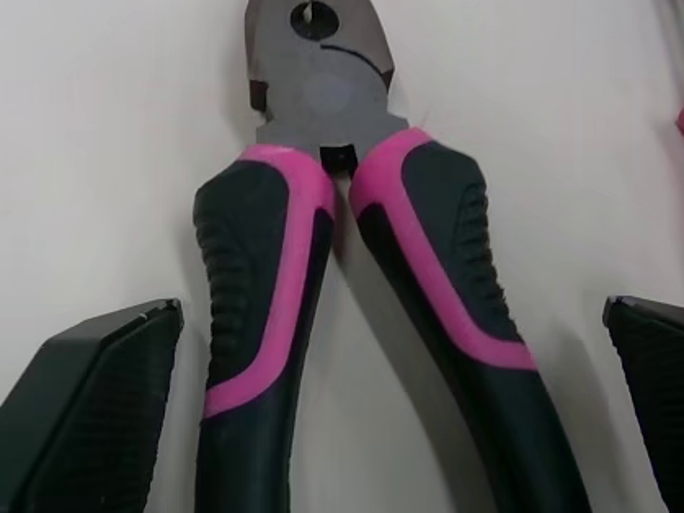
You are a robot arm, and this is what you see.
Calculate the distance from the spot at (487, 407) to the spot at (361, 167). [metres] 0.042 metres
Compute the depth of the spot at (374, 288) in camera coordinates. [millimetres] 113 millimetres
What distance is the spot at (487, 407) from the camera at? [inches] 3.4 inches
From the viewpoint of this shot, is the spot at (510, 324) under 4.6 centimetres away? no
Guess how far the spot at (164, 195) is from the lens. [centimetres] 11.7 centimetres
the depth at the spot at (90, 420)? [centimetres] 6.6 centimetres
